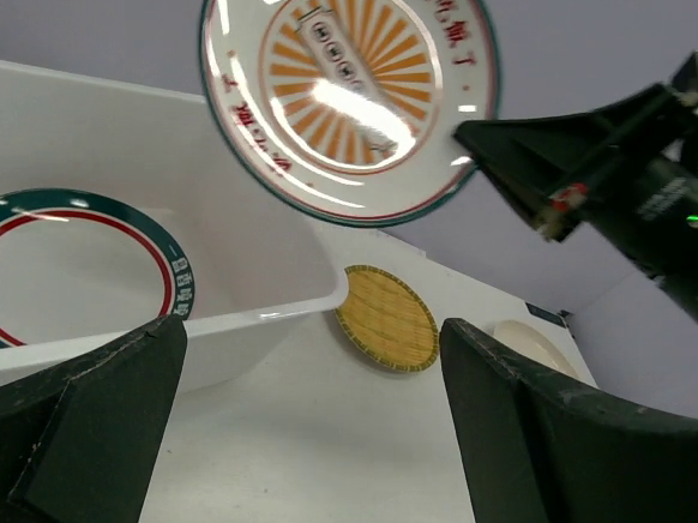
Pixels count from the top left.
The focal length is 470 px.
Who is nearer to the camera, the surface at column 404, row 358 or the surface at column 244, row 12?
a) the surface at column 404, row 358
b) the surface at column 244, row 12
b
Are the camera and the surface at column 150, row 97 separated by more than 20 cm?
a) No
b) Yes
b
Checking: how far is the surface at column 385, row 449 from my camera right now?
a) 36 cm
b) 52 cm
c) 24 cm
b
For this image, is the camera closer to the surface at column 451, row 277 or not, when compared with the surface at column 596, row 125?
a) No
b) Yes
a
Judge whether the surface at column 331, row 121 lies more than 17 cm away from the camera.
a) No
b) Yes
b
